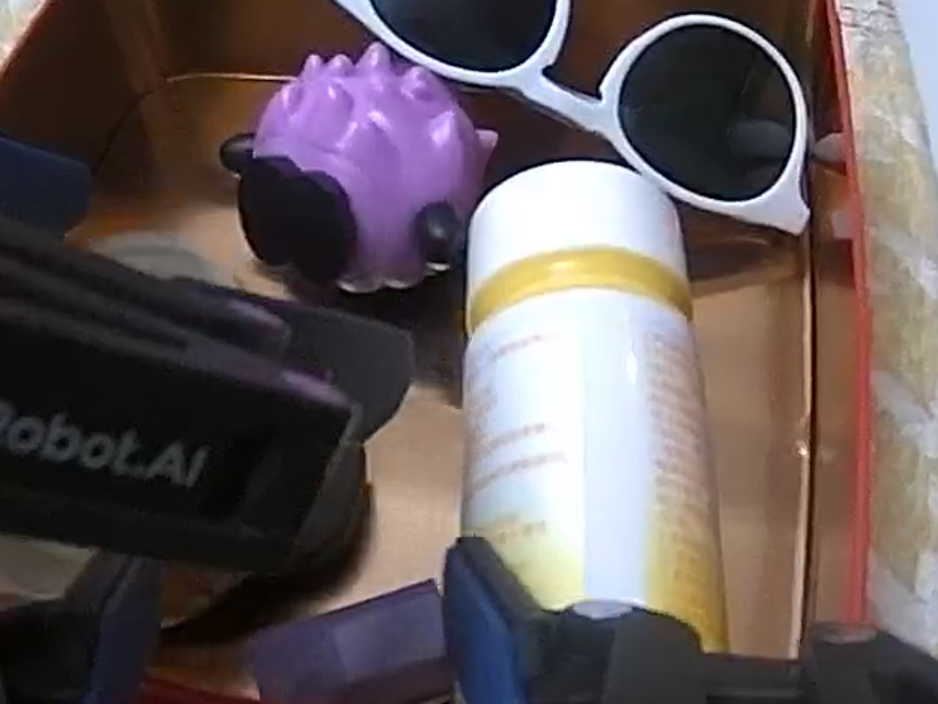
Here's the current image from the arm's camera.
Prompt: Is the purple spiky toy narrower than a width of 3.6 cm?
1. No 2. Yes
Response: 1. No

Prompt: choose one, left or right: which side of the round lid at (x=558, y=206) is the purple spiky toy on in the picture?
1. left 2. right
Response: 1. left

